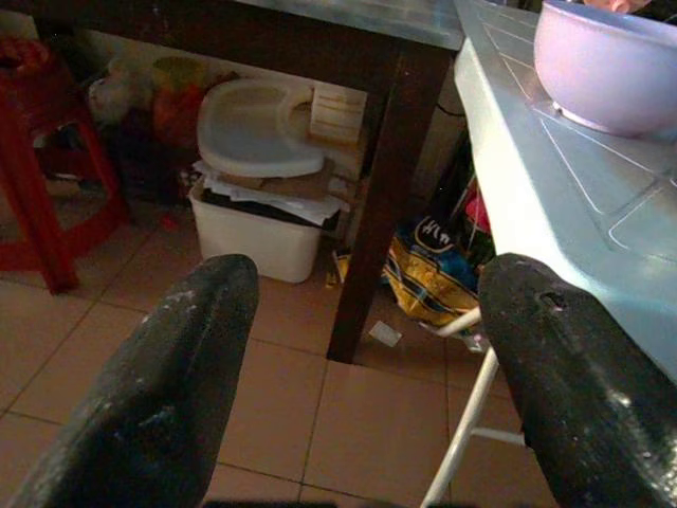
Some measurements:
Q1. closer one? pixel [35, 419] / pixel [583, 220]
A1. pixel [583, 220]

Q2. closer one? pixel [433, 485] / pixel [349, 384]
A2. pixel [433, 485]

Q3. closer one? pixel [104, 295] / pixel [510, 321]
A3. pixel [510, 321]

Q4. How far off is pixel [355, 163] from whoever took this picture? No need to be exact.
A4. roughly 40 inches

